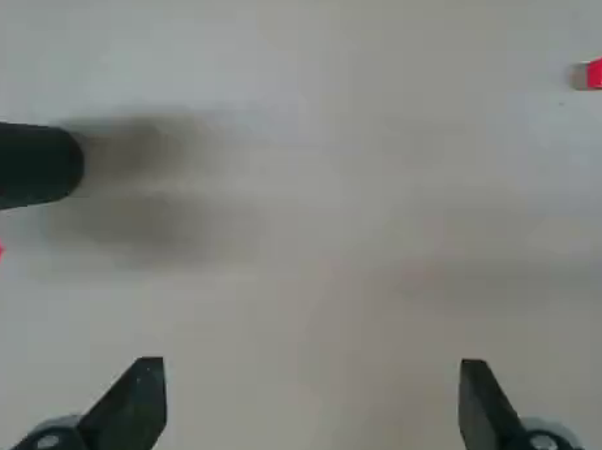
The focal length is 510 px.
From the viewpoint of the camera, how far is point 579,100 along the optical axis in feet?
1.955

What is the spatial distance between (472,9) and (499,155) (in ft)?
0.602

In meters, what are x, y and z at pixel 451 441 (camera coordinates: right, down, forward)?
(0.199, 0.286, 0.662)

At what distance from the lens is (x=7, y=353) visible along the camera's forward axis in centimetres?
70.1

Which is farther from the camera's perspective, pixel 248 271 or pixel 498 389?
pixel 248 271

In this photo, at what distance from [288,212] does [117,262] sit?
0.230 metres

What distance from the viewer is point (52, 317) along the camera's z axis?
0.690 meters

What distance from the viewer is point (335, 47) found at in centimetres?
61.6

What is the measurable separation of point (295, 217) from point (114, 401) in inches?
20.75

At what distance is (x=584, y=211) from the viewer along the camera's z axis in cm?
61.1

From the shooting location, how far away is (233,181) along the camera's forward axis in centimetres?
64.8

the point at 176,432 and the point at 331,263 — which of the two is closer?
the point at 331,263

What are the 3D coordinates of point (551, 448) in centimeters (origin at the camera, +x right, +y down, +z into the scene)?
(4.7, 4.2, 9.2)

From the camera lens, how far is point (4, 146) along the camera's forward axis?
0.513 m

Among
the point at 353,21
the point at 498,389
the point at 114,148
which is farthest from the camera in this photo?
the point at 114,148

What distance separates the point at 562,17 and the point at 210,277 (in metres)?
0.550

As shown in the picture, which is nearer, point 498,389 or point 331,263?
point 498,389

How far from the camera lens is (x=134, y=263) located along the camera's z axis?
2.201 ft

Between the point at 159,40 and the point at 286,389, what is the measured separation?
1.554ft

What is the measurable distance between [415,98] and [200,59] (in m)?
0.272

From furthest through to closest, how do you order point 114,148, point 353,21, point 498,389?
point 114,148, point 353,21, point 498,389

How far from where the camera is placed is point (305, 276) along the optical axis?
65.4 centimetres

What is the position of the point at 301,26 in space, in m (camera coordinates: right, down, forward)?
(0.001, -0.246, 0.617)
